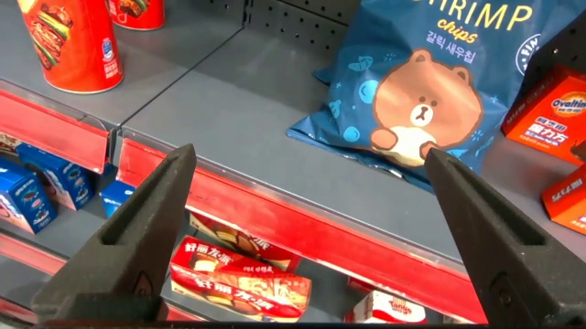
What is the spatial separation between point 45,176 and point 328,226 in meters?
0.58

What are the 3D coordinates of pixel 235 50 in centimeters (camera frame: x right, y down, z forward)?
(-7.8, -15.9, 42.1)

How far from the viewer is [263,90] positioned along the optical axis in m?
0.37

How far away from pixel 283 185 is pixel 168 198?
0.599 ft

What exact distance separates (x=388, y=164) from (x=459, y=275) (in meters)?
0.12

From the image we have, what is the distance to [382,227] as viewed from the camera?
265 mm

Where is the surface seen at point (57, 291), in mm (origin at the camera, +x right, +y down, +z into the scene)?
(-48, 26, 61)

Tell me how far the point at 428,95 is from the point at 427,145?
0.05m

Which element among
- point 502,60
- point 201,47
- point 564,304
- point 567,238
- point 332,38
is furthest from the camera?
point 332,38

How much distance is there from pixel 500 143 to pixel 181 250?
52.7cm

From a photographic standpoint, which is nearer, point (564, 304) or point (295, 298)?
point (564, 304)

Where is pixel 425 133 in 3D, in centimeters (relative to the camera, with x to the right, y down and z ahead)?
(12.6, -2.9, 28.3)

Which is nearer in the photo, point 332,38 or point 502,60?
point 502,60

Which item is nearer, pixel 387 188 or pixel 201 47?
pixel 387 188

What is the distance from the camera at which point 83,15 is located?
243 mm

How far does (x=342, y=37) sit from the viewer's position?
17.76 inches

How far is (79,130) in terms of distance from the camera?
0.864ft

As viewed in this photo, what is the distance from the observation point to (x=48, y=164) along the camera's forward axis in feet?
1.78

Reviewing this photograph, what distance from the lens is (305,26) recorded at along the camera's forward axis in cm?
45.9

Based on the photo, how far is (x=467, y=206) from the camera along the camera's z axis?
9.2 cm

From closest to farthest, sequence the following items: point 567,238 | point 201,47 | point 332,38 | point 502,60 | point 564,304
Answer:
point 564,304 → point 502,60 → point 567,238 → point 201,47 → point 332,38

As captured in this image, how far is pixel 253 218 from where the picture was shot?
26.4cm

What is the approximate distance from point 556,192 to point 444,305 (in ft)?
0.65
